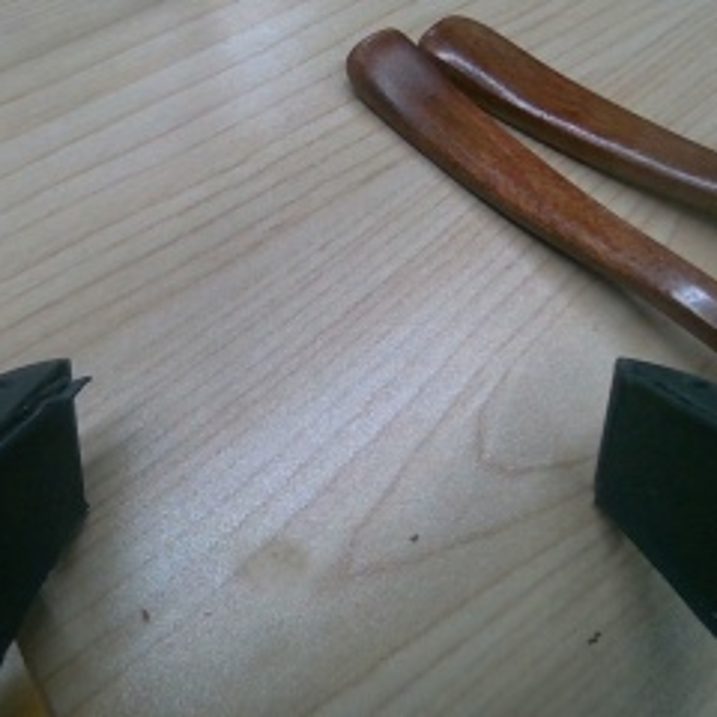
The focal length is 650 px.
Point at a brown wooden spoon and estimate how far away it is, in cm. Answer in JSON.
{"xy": [506, 82], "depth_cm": 13.5}
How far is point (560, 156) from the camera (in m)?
0.13
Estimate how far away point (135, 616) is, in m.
0.09
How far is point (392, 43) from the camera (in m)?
0.14
